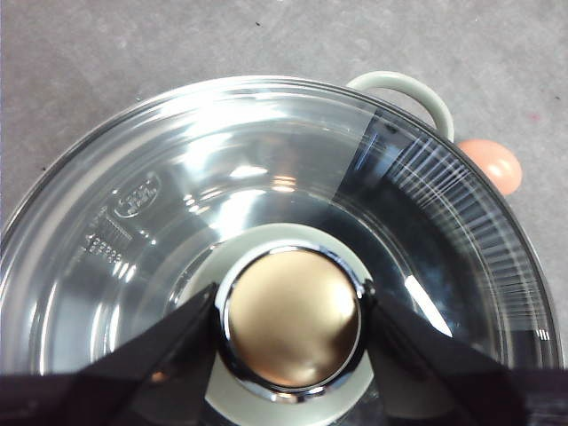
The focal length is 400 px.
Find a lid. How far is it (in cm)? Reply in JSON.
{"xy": [214, 160], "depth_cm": 21.9}
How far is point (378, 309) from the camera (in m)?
0.11
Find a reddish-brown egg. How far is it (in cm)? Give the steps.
Position in the image: (492, 157)
Edges: (476, 139), (519, 185)
Apparent size = √((519 - 476)² + (185 - 139)²) = 63 px
Physical size ≈ 5.1 cm
Distance = focal length · physical size / apparent size = 400 · 5.1 / 63 = 32.4 cm
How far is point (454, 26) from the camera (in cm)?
40.9
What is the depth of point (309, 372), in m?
0.10
